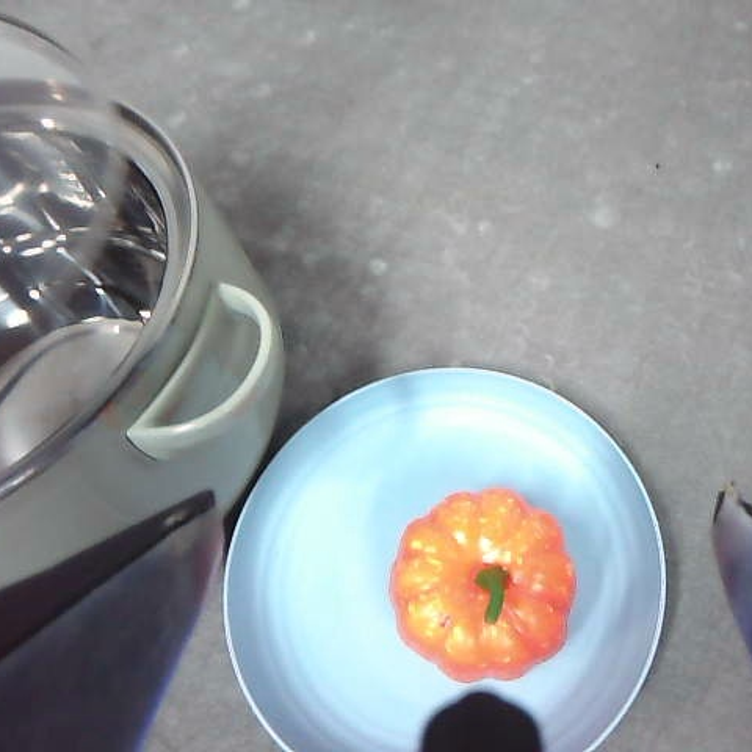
To aim the arm at the blue plate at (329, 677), jog it 6.3 centimeters left and 17.0 centimeters down.
The fingertips would draw even with the blue plate after a forward move of 13.3 centimeters.
Measured sideways from the fingers, the position of the lid is 21.4 centimeters left.
